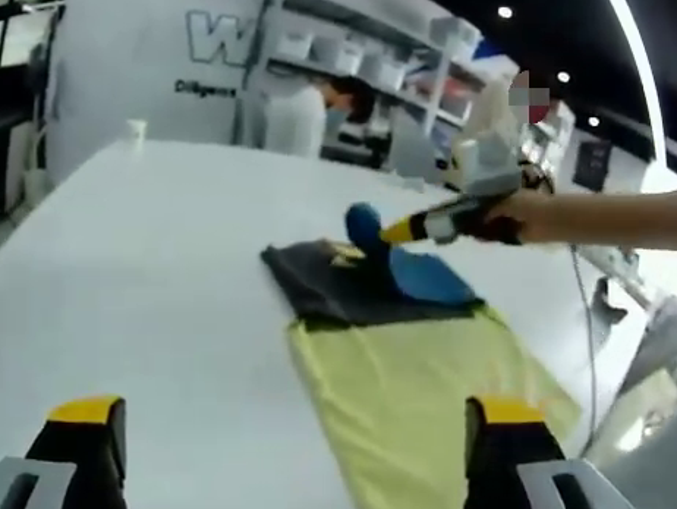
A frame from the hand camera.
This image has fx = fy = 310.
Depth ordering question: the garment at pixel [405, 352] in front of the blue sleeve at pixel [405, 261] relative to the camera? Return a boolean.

True

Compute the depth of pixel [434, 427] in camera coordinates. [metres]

Roughly 0.263 meters.

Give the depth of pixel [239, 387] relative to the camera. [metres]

Roughly 0.244 meters.

